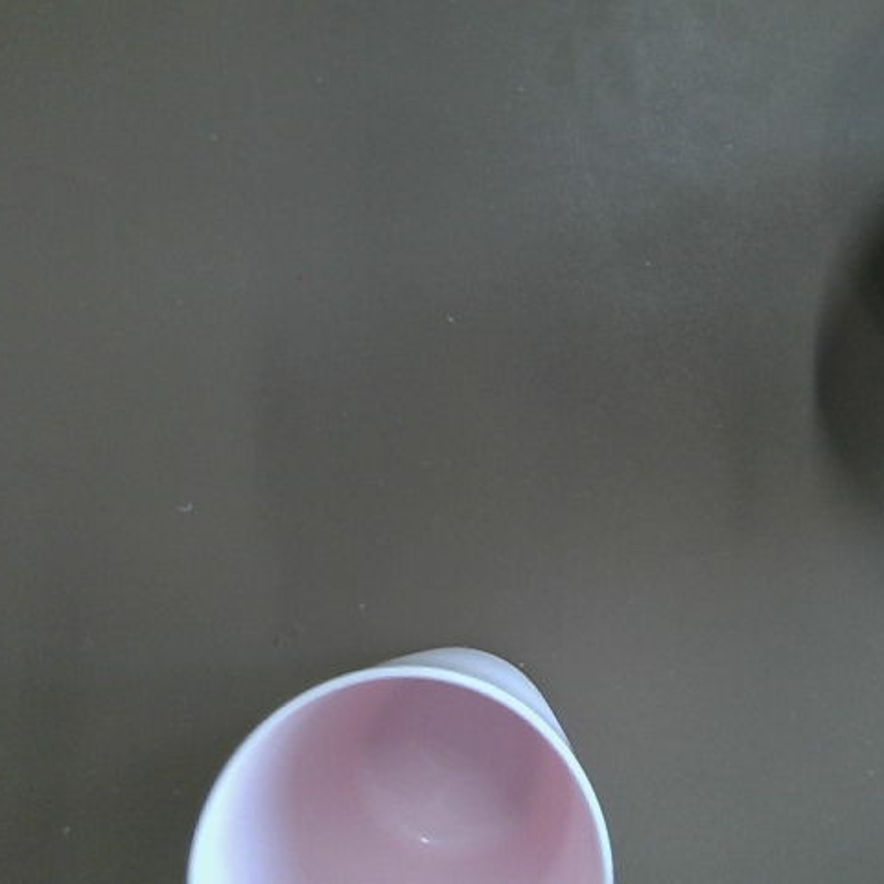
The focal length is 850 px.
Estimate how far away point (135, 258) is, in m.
0.243
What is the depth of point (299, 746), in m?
0.183
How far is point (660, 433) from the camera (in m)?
0.242
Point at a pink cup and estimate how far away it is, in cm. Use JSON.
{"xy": [422, 768], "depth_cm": 23.2}
